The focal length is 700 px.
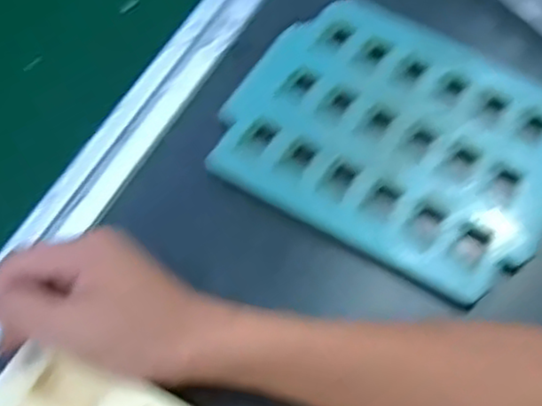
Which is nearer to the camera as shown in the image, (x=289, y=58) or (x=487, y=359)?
(x=487, y=359)

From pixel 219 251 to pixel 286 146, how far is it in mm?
86

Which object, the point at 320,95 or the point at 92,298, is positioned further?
the point at 320,95

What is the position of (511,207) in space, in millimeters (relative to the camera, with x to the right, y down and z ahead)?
(160, 3, 464)

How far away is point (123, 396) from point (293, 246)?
15.9cm

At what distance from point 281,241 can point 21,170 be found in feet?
2.577

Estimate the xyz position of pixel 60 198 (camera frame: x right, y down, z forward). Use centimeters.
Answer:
(-13.8, -0.3, 46.0)

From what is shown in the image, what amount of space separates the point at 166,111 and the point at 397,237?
18.9 cm

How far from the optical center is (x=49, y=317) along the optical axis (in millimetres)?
353

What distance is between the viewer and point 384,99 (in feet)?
1.652

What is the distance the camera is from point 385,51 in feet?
1.735

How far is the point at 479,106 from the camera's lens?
0.504 m

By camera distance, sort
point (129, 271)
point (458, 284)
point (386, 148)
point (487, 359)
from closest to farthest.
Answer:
point (487, 359) < point (129, 271) < point (458, 284) < point (386, 148)

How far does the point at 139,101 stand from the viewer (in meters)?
0.511

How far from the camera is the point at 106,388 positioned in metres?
0.356

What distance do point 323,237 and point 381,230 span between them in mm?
38

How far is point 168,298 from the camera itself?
0.371m

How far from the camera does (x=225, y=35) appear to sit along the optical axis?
53.9 centimetres

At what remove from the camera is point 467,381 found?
0.340 metres

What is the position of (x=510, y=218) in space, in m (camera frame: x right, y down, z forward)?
(0.158, 0.010, 0.460)

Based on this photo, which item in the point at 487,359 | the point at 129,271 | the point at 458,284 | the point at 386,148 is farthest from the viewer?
the point at 386,148

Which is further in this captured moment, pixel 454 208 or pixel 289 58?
pixel 289 58

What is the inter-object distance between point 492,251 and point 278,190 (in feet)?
0.472
